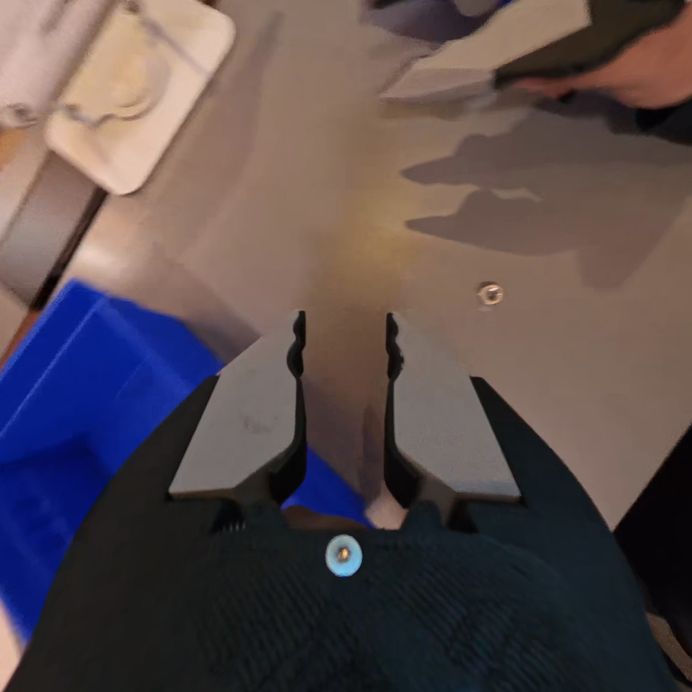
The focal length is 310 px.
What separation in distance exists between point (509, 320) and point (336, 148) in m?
0.228

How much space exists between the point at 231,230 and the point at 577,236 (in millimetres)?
315

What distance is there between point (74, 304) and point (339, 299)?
21.2 cm

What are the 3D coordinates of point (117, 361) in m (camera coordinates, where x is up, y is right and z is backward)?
(-0.015, -0.225, -0.304)

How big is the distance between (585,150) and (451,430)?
0.303 meters

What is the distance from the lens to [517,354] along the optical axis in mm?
253

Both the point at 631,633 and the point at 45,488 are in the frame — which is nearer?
the point at 631,633

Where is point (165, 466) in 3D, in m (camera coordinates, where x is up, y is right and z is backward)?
(-0.026, -0.040, -0.068)

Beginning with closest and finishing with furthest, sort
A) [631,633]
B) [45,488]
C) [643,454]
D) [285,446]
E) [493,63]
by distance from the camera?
[631,633], [285,446], [493,63], [643,454], [45,488]

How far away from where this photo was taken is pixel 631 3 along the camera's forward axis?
0.133 metres

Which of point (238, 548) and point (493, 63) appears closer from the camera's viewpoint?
point (238, 548)

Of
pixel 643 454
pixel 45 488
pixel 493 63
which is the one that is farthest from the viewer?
pixel 45 488

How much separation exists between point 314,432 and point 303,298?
0.128 m

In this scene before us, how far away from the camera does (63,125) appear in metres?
0.366

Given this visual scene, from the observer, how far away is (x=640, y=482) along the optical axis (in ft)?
0.754

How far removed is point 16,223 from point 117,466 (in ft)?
1.083

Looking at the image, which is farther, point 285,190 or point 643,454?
point 285,190

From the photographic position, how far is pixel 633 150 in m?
0.241

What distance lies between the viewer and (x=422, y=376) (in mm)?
93

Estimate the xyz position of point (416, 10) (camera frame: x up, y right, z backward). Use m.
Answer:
(0.317, 0.066, -0.286)

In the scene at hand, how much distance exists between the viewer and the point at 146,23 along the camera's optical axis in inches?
13.45

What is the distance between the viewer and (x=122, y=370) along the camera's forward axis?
31.7cm

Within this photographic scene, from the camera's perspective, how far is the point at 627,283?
238 mm
